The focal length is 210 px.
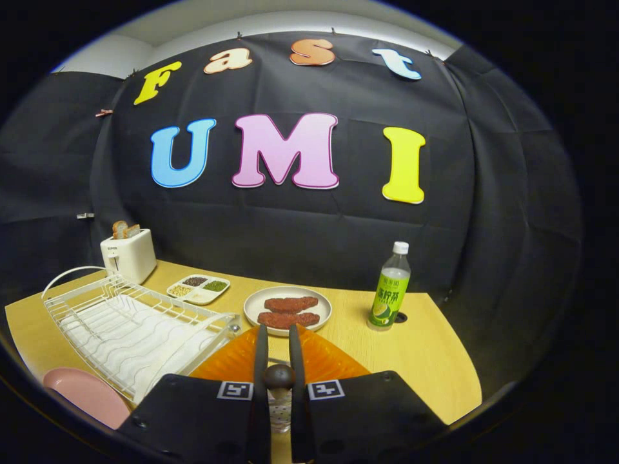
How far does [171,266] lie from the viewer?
669mm

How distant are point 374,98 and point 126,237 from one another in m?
1.001

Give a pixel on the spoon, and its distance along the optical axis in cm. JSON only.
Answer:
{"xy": [279, 377], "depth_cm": 7.3}

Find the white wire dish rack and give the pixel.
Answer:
[133,328]

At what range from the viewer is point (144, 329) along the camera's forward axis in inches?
11.29

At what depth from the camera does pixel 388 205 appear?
0.657m

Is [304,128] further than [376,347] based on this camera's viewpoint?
Yes

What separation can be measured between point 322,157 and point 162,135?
2.190ft

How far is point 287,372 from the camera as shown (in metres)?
0.077

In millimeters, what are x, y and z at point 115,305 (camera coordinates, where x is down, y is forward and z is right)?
(209, 327, -477)

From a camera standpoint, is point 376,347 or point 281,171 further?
point 281,171

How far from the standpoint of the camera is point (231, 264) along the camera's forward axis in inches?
28.12

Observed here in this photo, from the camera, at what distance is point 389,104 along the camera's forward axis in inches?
23.39

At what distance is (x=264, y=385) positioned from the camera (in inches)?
2.75

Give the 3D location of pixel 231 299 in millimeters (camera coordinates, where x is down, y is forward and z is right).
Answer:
(203, 495, -200)

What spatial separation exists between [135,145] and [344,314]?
112.1 centimetres

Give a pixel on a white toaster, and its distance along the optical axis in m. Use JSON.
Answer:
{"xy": [128, 255], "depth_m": 0.433}

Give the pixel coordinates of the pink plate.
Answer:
[84,394]

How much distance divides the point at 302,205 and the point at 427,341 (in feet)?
1.835

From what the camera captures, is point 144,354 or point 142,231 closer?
point 144,354

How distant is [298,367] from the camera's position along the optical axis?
0.277ft

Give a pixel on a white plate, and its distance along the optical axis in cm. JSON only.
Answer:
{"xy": [287, 308], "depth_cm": 45.7}

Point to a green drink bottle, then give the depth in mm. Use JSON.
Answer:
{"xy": [391, 287], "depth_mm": 367}
